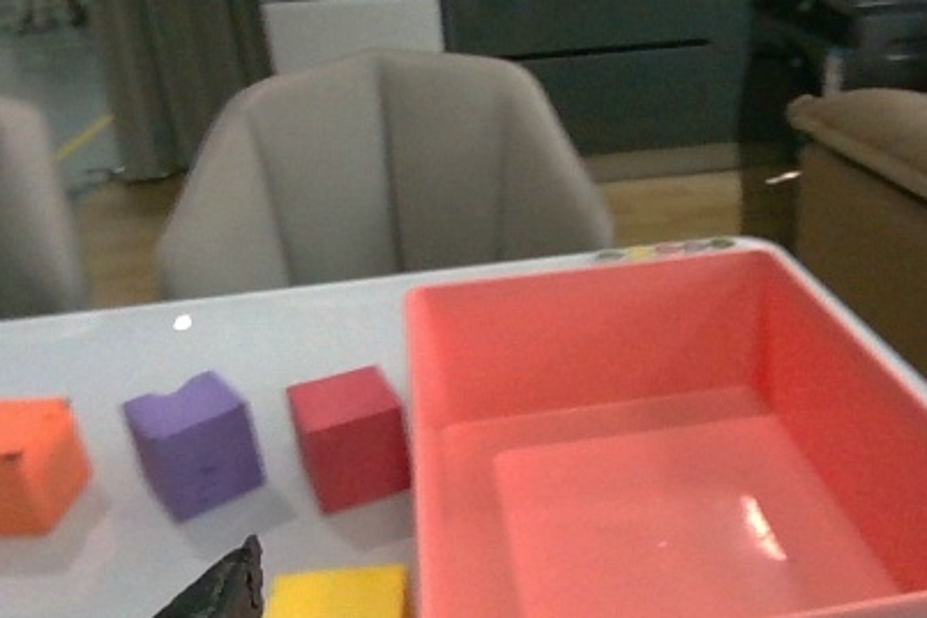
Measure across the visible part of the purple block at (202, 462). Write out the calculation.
Real size ≈ 7.2 cm
Endpoints: (177, 392), (218, 503)
Size in the image = sqrt((218 - 177)^2 + (503 - 392)^2) = 118 px
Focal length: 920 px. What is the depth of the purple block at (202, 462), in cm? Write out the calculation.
Depth = focal length * real size / size in the image = 920 * 7.2 / 118 = 56.1 cm
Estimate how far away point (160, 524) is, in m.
0.56
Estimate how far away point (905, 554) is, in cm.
45.9
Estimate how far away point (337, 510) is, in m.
0.56
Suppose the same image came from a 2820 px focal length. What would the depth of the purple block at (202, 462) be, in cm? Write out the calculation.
Depth = focal length * real size / size in the image = 2820 * 7.2 / 118 = 172.1 cm
